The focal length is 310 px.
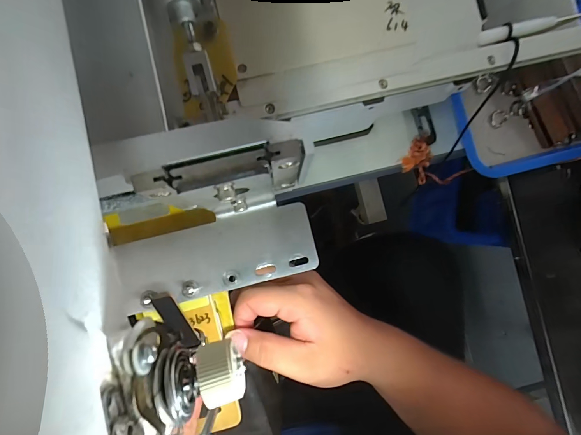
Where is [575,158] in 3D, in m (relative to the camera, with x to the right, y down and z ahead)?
(0.341, -0.069, 0.362)

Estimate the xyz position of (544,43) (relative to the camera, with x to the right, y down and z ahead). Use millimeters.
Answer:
(242, -164, 293)

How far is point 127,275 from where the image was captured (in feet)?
0.732

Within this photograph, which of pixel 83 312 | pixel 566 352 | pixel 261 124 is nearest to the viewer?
pixel 83 312

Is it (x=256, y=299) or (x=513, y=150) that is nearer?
(x=256, y=299)

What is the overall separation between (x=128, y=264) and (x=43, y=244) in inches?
6.50

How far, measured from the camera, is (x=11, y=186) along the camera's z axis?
68 mm

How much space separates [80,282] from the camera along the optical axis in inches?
3.30

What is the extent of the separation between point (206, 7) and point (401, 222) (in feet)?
2.596

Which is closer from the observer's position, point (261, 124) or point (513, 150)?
point (261, 124)

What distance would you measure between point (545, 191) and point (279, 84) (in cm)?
53.9

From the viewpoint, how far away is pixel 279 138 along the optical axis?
0.145m

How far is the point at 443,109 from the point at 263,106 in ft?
0.791

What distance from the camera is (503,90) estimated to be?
393mm

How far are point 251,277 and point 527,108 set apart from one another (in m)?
0.407

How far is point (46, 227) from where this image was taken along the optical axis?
2.99 inches

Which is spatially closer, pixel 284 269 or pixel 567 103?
pixel 284 269

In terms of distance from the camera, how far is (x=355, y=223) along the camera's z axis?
1072 mm

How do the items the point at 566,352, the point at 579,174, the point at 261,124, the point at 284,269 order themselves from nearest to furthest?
the point at 261,124 < the point at 284,269 < the point at 579,174 < the point at 566,352

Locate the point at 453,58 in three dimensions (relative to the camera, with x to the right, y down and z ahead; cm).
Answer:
(14.5, -14.1, 27.6)

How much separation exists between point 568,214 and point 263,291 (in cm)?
57.1

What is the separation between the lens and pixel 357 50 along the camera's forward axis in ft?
0.895

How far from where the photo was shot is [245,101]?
263 mm
